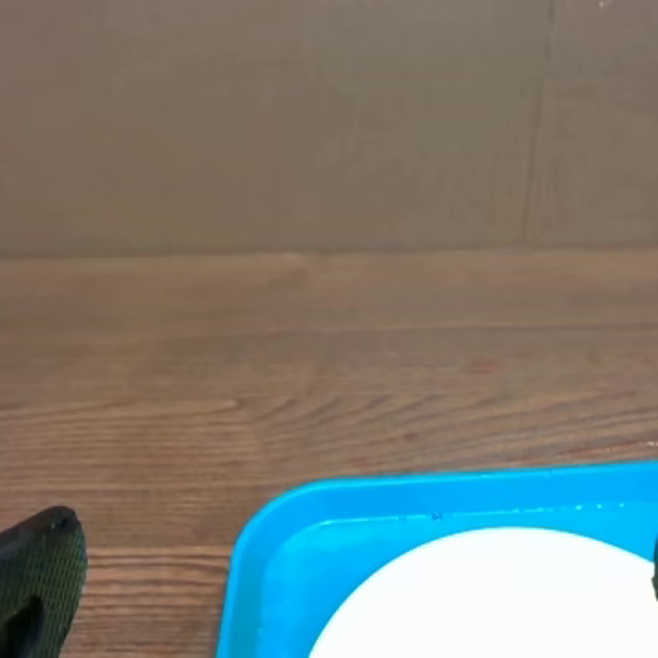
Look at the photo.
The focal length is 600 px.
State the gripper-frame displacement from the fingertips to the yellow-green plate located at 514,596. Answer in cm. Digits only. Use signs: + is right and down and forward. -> 6.2, 14.4, 10.9
